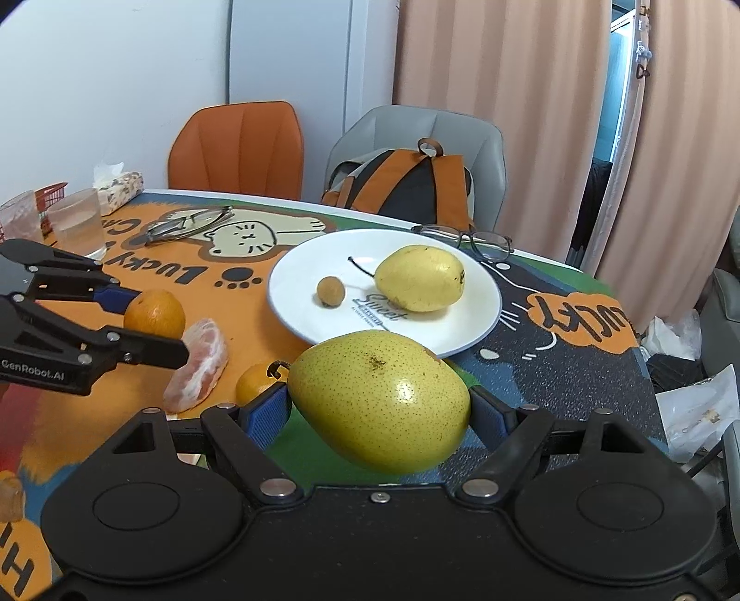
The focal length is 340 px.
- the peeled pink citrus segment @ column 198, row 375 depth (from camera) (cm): 22
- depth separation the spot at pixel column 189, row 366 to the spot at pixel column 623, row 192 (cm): 95
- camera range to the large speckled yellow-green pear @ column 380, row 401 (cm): 11
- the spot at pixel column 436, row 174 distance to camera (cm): 72
